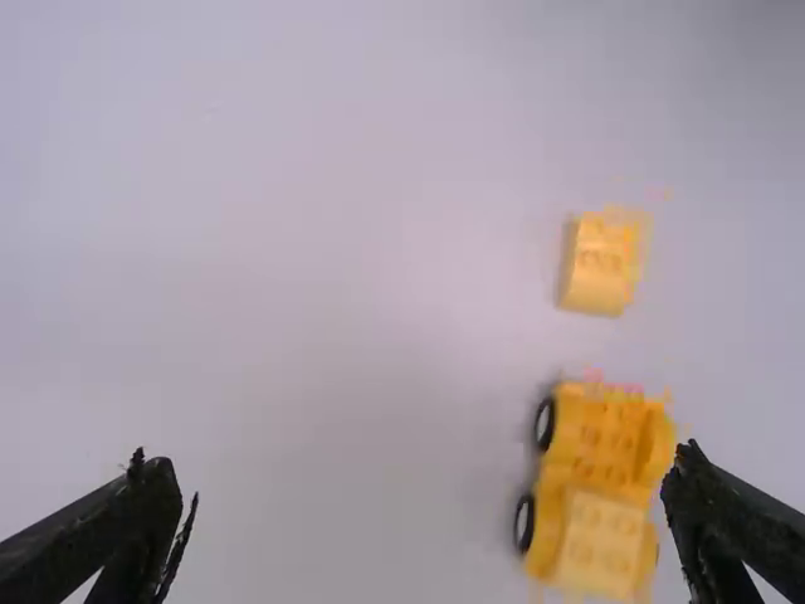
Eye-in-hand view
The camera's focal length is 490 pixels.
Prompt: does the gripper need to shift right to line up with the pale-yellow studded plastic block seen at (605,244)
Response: yes

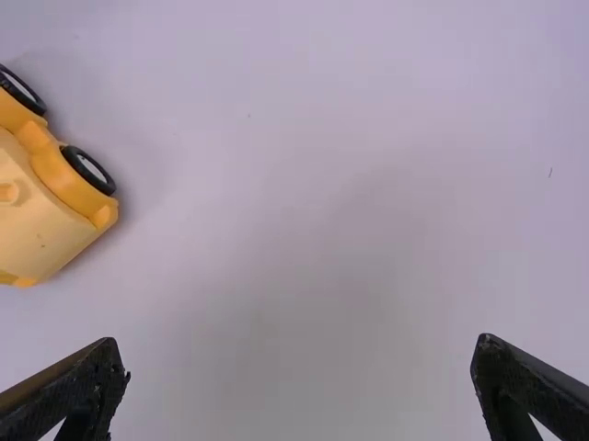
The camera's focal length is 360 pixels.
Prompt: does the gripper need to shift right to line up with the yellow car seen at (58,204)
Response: no

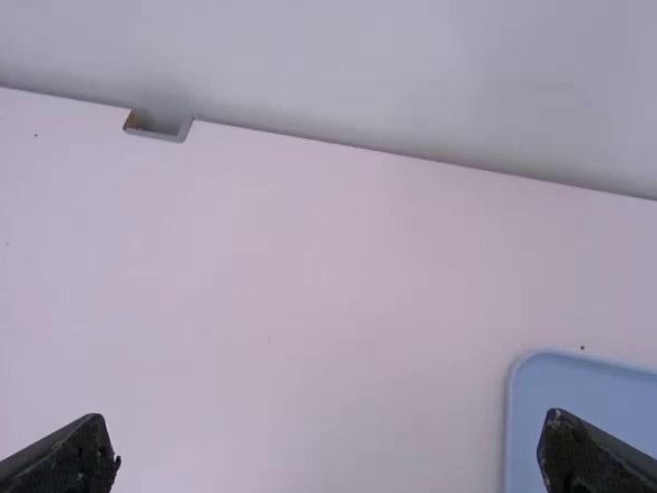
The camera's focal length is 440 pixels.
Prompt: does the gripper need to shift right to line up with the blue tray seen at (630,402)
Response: yes

